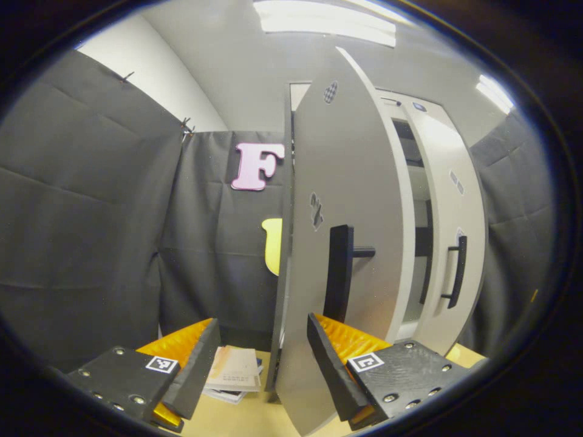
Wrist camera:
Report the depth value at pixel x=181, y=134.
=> Roughly 102.2 cm.
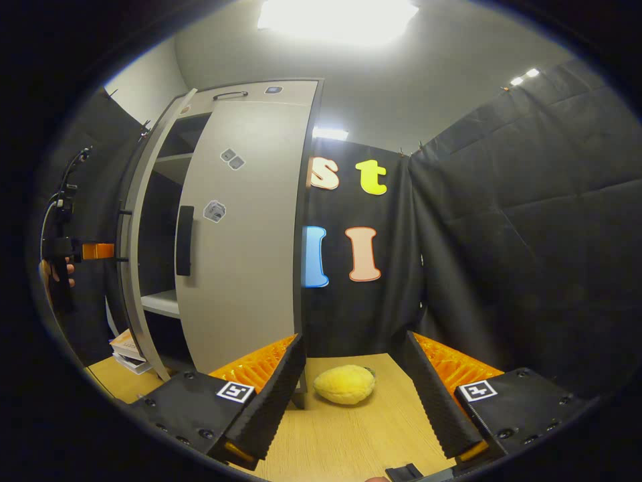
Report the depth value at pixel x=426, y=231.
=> Roughly 99.4 cm.
